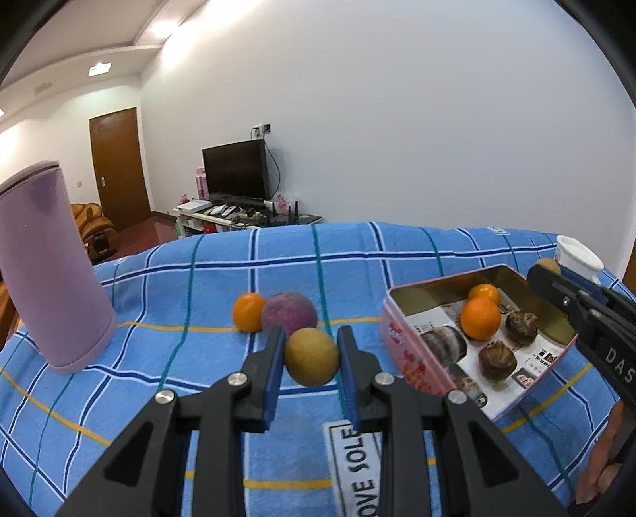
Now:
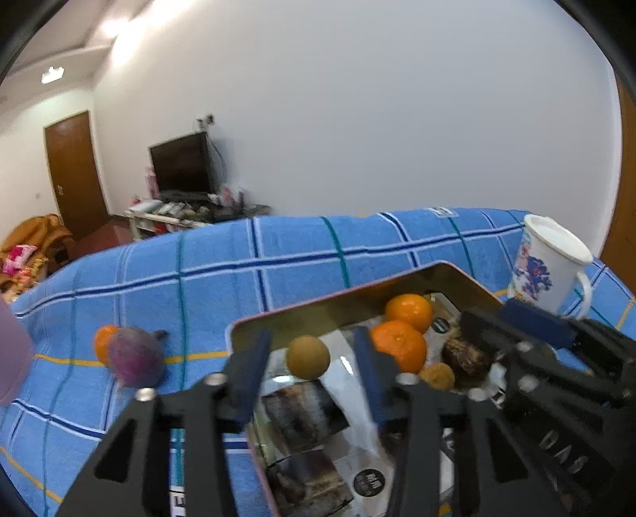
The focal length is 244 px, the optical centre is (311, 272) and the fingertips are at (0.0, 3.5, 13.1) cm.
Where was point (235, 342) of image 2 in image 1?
[397, 301]
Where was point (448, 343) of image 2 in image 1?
[510, 315]
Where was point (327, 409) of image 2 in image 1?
[459, 339]
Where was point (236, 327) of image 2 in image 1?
[394, 292]
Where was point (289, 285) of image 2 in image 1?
[405, 273]
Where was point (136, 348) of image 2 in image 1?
[306, 307]
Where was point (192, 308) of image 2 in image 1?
[331, 284]
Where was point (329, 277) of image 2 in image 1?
[431, 270]
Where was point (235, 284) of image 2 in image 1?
[366, 268]
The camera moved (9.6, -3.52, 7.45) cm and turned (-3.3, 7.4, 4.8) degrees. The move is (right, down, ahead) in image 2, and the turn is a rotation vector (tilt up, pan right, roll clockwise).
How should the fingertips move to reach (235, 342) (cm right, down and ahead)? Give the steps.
Same point in image 1: (397, 301)
Lens distortion: small
Corrected for the turn = (397, 301) rotated by (3.3, -7.4, -4.8) degrees = (364, 280)
Shift in x = 364 - 235 = 129 px
Pixels from centre = 364 - 311 = 53 px
Depth = (focal length * move right - pixels from centre * move ahead) / shift = (244 * 9.6 - 53 * 7.45) / 129 = (2342.4 - 394.85) / 129 = 1947.55 / 129 = 15.1 cm
Right of the camera ~ -5.0 cm
Down from the camera ~ 4.6 cm
Offset = (right, down, depth) - fingertips = (-5.0, 4.6, 15.1) - (0.0, 3.5, 13.1) = (-5.0, 1.1, 2.0) cm
Between the fingers? no
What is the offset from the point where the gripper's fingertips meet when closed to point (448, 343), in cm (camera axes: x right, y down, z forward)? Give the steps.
Same point in image 1: (510, 315)
Lens distortion: large, but it has little effect on this depth
Corrected for the turn = (510, 315) rotated by (3.3, -7.4, -4.8) degrees = (463, 284)
Shift in y = 284 - 343 = -59 px
Pixels from centre = 284 - 272 = 12 px
Depth = (focal length * move down - pixels from centre * move ahead) / shift = (244 * (-3.52) - 12 * 7.45) / (-59) = (-858.88 - 89.4) / (-59) = -948.28 / (-59) = 16.1 cm
Right of the camera ~ 10.6 cm
Down from the camera ~ 5.5 cm
Offset = (right, down, depth) - fingertips = (10.6, 5.5, 16.1) - (0.0, 3.5, 13.1) = (10.6, 2.0, 3.0) cm
Between the fingers? no
